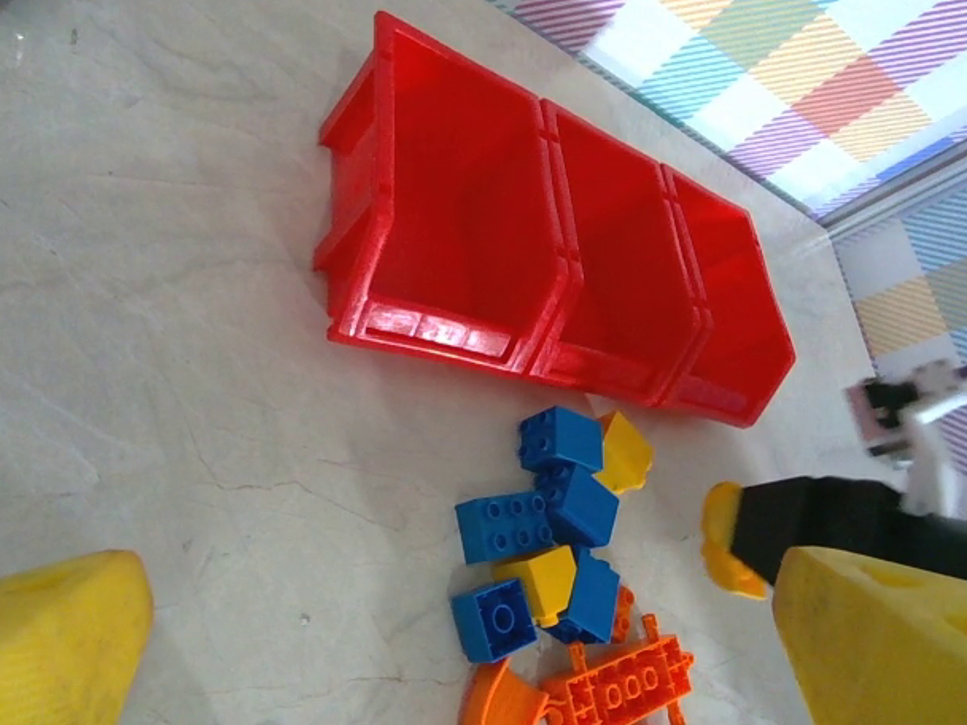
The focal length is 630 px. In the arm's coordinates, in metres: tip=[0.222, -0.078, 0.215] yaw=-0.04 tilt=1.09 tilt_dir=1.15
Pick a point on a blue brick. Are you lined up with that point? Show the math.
Blue brick: pixel (501, 527)
Spot straight below the gripper: (148, 651)
Error right in the image ≈ 0.158 m
Error up in the image ≈ 0.064 m
Image right, in the arm's axes = (cos(yaw), sin(yaw)) = (cos(-0.04), sin(-0.04)) = (0.999, -0.040)
Image up, in the arm's axes = (-sin(yaw), cos(yaw)) = (0.040, 0.999)
Move = error right · image right + error up · image up = 0.158 · (0.999, -0.040) + 0.064 · (0.040, 0.999) = (0.160, 0.058) m
Goal = tip + move = (0.222, -0.078) + (0.160, 0.058) = (0.382, -0.020) m
Length of the move = √(0.160² + 0.058²) = 0.170 m
Lined up (within 0.02 m)? 0.170 ≥ 0.02, so no
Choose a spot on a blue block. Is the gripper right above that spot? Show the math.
Blue block: pixel (493, 622)
Spot straight below the gripper: (148, 651)
Error right in the image ≈ 0.148 m
Error up in the image ≈ 0.017 m
Image right, in the arm's axes = (cos(yaw), sin(yaw)) = (cos(-0.04), sin(-0.04)) = (0.999, -0.040)
Image up, in the arm's axes = (-sin(yaw), cos(yaw)) = (0.040, 0.999)
Move = error right · image right + error up · image up = 0.148 · (0.999, -0.040) + 0.017 · (0.040, 0.999) = (0.149, 0.011) m
Goal = tip + move = (0.222, -0.078) + (0.149, 0.011) = (0.371, -0.067) m
Length of the move = √(0.149² + 0.011²) = 0.149 m
Lined up (within 0.02 m)? 0.149 ≥ 0.02, so no
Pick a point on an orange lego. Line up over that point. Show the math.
Orange lego: pixel (498, 701)
Spot straight below the gripper: (148, 651)
Error right in the image ≈ 0.159 m
Error up in the image ≈ -0.018 m
Image right, in the arm's axes = (cos(yaw), sin(yaw)) = (cos(-0.04), sin(-0.04)) = (0.999, -0.040)
Image up, in the arm's axes = (-sin(yaw), cos(yaw)) = (0.040, 0.999)
Move = error right · image right + error up · image up = 0.159 · (0.999, -0.040) + (-0.018) · (0.040, 0.999) = (0.158, -0.024) m
Goal = tip + move = (0.222, -0.078) + (0.158, -0.024) = (0.380, -0.102) m
Length of the move = √(0.158² + (-0.024)²) = 0.160 m
Already lined up (within 0.02 m)? 0.160 ≥ 0.02, so no
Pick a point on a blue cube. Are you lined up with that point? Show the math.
Blue cube: pixel (586, 622)
Spot straight below the gripper: (148, 651)
Error right in the image ≈ 0.204 m
Error up in the image ≈ 0.019 m
Image right, in the arm's axes = (cos(yaw), sin(yaw)) = (cos(-0.04), sin(-0.04)) = (0.999, -0.040)
Image up, in the arm's axes = (-sin(yaw), cos(yaw)) = (0.040, 0.999)
Move = error right · image right + error up · image up = 0.204 · (0.999, -0.040) + 0.019 · (0.040, 0.999) = (0.205, 0.011) m
Goal = tip + move = (0.222, -0.078) + (0.205, 0.011) = (0.427, -0.067) m
Length of the move = √(0.205² + 0.011²) = 0.205 m
Lined up (within 0.02 m)? 0.205 ≥ 0.02, so no
